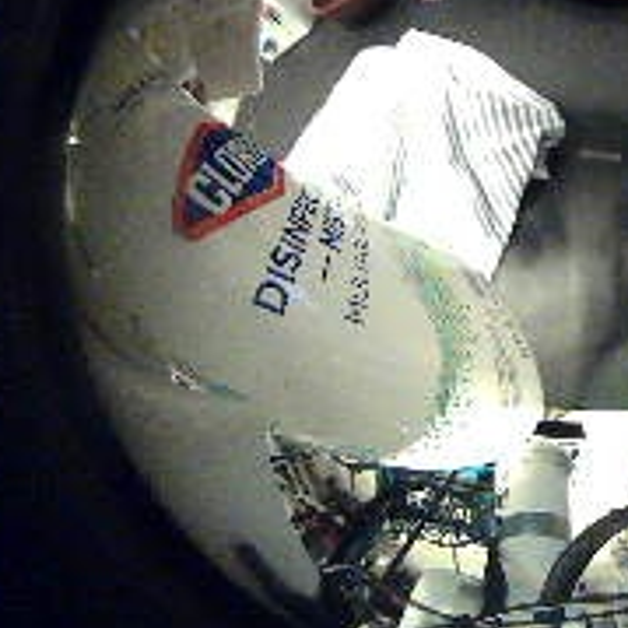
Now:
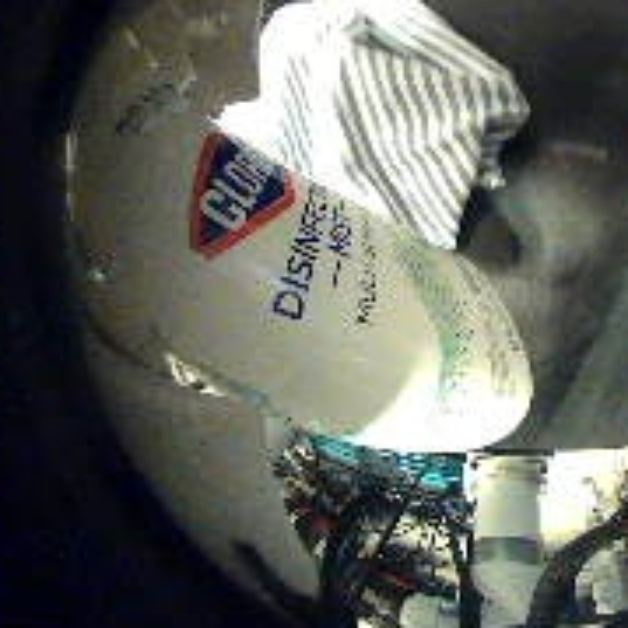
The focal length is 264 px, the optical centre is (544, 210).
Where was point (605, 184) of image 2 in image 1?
[619, 176]
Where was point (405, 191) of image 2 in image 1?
[479, 187]
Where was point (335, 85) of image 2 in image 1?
[435, 105]
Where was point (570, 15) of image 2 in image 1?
[587, 60]
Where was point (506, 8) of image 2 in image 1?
[542, 57]
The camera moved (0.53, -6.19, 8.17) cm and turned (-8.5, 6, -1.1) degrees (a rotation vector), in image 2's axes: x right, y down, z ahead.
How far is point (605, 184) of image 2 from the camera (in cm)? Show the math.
Match in image 1: (619, 176)
Lens distortion: small
Without the rotation = (619, 176) rotated by (8.5, -6, 1.1) degrees = (593, 138)
Shift in y = 138 - 184 = -46 px
Pixels from centre = 138 - 210 = -72 px
Depth = (focal length * move down - pixels from centre * move ahead) / shift = (264 * (-6.19) - (-72) * 8.17) / (-46) = (-1634.16 - (-588.24)) / (-46) = -1045.92 / (-46) = 22.7 cm
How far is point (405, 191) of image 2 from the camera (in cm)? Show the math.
Match in image 1: (479, 187)
Lens distortion: too large to triangulate
Depth: about 18.0 cm
